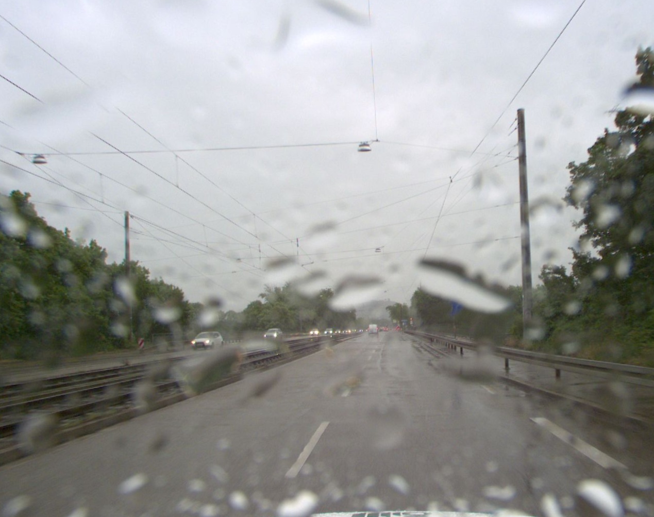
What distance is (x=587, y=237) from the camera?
74.2 ft

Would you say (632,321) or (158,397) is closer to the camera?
(158,397)

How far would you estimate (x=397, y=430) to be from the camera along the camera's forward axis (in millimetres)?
6777

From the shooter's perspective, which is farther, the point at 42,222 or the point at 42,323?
the point at 42,222

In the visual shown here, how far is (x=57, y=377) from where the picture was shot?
1605 centimetres

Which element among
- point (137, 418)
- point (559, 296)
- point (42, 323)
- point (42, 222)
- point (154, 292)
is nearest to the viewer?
point (137, 418)

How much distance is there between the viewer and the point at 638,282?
50.6 ft

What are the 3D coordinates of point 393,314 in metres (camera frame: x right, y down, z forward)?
(3.87, 3.15, 27.48)

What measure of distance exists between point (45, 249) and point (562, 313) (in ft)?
113

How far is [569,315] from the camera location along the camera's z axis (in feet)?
69.5

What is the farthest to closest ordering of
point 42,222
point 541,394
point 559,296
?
point 42,222 → point 559,296 → point 541,394

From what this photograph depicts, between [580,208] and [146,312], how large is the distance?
42.3m

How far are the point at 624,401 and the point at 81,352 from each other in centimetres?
3855

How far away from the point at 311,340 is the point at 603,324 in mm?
32391

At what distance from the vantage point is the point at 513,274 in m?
26.2

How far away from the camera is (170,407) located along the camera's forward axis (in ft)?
31.4

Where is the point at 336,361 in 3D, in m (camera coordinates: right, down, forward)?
(0.54, 4.47, 21.46)

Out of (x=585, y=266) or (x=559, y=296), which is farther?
(x=585, y=266)

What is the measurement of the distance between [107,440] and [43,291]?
33.0 meters

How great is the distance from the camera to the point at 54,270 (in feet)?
125

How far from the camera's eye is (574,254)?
23.7 metres

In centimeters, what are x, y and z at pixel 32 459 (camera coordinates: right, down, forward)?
(-342, 236, 609)

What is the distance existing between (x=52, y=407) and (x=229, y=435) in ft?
16.4
